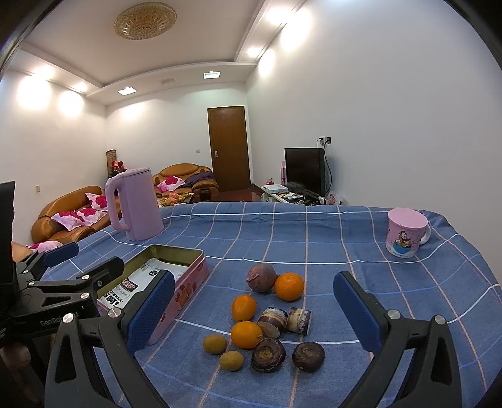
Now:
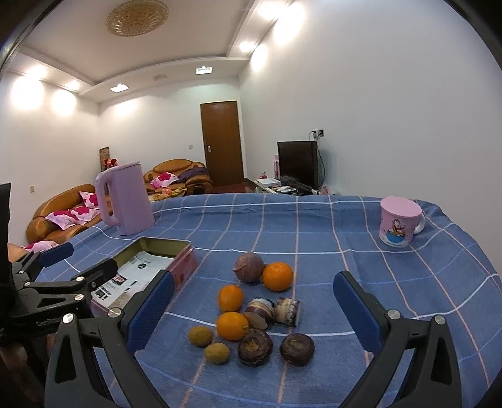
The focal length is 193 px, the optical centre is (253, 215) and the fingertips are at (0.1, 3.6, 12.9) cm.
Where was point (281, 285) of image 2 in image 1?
[293, 295]
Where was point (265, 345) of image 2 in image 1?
[278, 353]
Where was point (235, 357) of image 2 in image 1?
[249, 364]
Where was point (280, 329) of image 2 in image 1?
[291, 337]
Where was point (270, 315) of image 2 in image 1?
[283, 324]
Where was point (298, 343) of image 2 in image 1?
[309, 351]
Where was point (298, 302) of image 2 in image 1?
[309, 312]
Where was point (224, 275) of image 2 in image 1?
[236, 284]
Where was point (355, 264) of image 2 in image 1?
[363, 274]
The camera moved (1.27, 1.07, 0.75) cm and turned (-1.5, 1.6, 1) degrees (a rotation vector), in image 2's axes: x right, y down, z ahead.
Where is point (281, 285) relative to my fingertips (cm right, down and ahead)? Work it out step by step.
Match in image 1: (293, 295)
Lens distortion: small
Without the rotation = (293, 295) rotated by (1.5, -1.6, -1) degrees = (288, 288)
Shift in x = 288 − 281 = 7 px, too small to triangulate
Depth ≈ 26.2 cm
Right of the camera ≈ 4.1 cm
Down from the camera ≈ 9.9 cm
From the fingertips = (right, down, depth) − fingertips = (4.1, 9.9, 26.2) − (0.1, 3.6, 12.9) = (4.0, 6.3, 13.3) cm
Is that point where the fingertips would close? no
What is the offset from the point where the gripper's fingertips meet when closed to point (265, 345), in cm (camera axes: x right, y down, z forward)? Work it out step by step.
Match in image 1: (278, 353)
Lens distortion: too large to triangulate
Depth ≈ 16.3 cm
Right of the camera ≈ 1.2 cm
Down from the camera ≈ 13.1 cm
From the fingertips = (right, down, depth) − fingertips = (1.2, 13.1, 16.3) − (0.1, 3.6, 12.9) = (1.1, 9.5, 3.4) cm
Is that point where the fingertips would close? no
